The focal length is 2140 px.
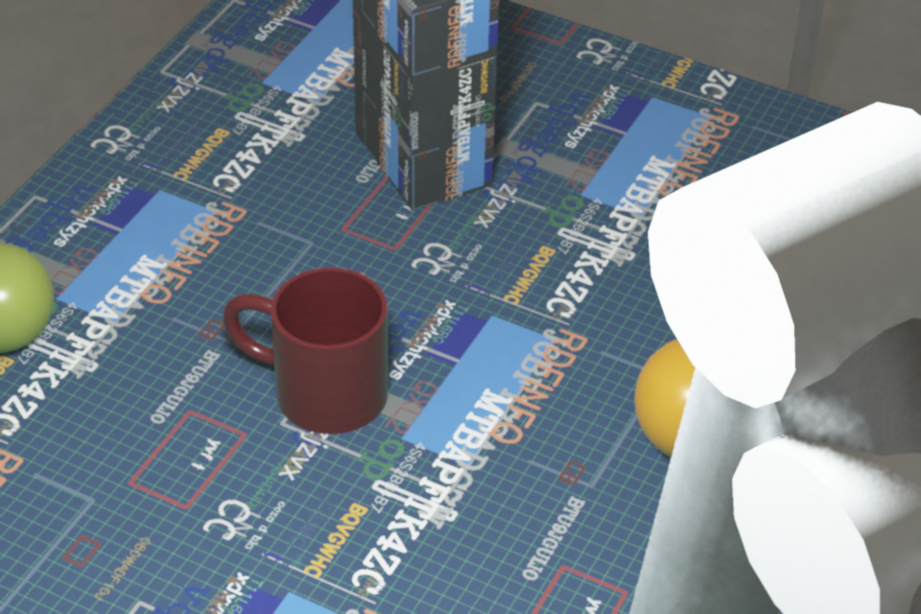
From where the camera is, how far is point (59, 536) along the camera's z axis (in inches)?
49.46

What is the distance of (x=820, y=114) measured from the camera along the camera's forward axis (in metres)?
1.55

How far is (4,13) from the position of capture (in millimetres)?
2805

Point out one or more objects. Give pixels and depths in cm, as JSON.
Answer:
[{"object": "mug", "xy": [317, 371], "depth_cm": 127.9}]

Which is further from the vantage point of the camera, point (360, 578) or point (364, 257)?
point (364, 257)

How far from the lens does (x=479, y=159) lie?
1.46 meters

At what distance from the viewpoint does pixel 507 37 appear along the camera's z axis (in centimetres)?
160.5

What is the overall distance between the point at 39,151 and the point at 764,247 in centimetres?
198.7

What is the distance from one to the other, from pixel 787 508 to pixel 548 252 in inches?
26.06

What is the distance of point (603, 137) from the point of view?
1.52m

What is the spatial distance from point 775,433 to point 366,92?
71.2 cm

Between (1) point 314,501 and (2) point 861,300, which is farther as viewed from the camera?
(1) point 314,501

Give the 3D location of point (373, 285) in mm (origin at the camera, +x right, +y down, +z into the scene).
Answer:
(-53, -13, 1304)

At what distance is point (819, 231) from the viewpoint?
73.7 cm

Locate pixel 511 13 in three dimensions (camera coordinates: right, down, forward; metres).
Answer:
(0.039, -0.223, 1.627)

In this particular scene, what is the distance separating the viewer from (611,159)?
1507mm

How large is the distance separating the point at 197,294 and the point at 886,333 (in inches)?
28.40

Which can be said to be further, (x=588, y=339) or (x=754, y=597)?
(x=588, y=339)
